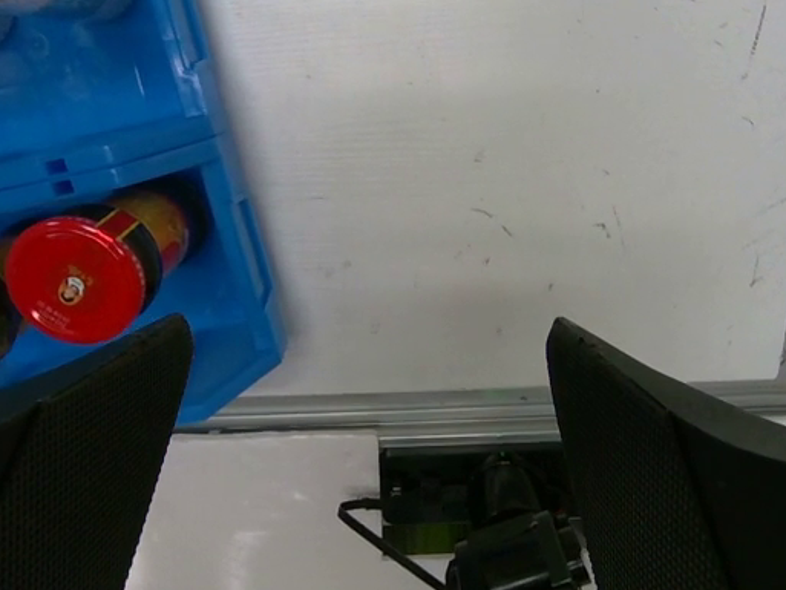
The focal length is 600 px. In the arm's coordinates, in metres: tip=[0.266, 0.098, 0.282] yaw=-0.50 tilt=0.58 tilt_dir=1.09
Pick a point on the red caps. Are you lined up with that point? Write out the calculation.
Red caps: pixel (75, 275)
Where the gripper would land: (391, 165)
Gap right in the image ≈ -0.150 m
Gap up in the image ≈ -0.033 m
Image right, in the arm's axes = (cos(yaw), sin(yaw)) = (cos(-0.50), sin(-0.50)) = (0.878, -0.479)
Image up, in the arm's axes = (-sin(yaw), cos(yaw)) = (0.479, 0.878)
Move = gap right × image right + gap up × image up = -0.150 × (0.878, -0.479) + (-0.033) × (0.479, 0.878) = (-0.148, 0.043) m
Goal = tip + move = (0.266, 0.098) + (-0.148, 0.043) = (0.118, 0.141) m
Distance to move = √((-0.148)² + 0.043²) = 0.154 m
Lined up (within 0.02 m)? 0.154 ≥ 0.02, so no
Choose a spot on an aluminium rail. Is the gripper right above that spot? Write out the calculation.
Aluminium rail: pixel (515, 408)
Where the gripper would land: (391, 165)
Gap right in the image ≈ 0.100 m
Gap up in the image ≈ -0.194 m
Image right, in the arm's axes = (cos(yaw), sin(yaw)) = (cos(-0.50), sin(-0.50)) = (0.878, -0.479)
Image up, in the arm's axes = (-sin(yaw), cos(yaw)) = (0.479, 0.878)
Move = gap right × image right + gap up × image up = 0.100 × (0.878, -0.479) + (-0.194) × (0.479, 0.878) = (-0.005, -0.218) m
Goal = tip + move = (0.266, 0.098) + (-0.005, -0.218) = (0.261, -0.120) m
Distance to move = √((-0.005)² + (-0.218)²) = 0.218 m
Lined up (within 0.02 m)? 0.218 ≥ 0.02, so no
